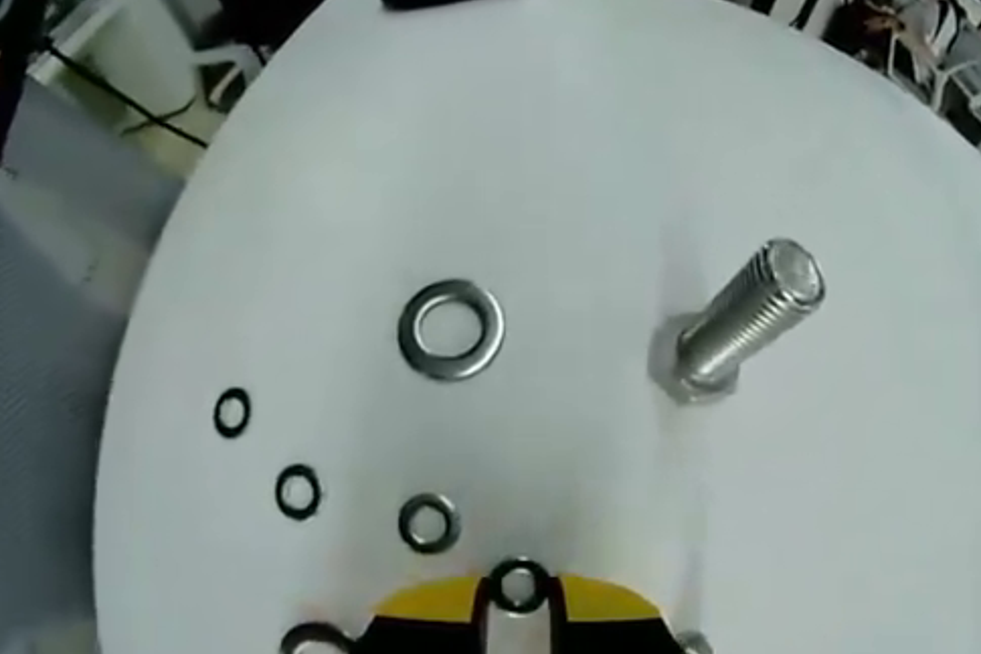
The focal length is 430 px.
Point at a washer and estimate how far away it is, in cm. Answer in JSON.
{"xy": [437, 367], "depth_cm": 13.7}
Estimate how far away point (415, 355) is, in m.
0.138
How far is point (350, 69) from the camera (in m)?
0.185
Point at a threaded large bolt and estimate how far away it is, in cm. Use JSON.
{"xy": [771, 296], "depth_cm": 7.7}
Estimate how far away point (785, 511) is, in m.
0.122
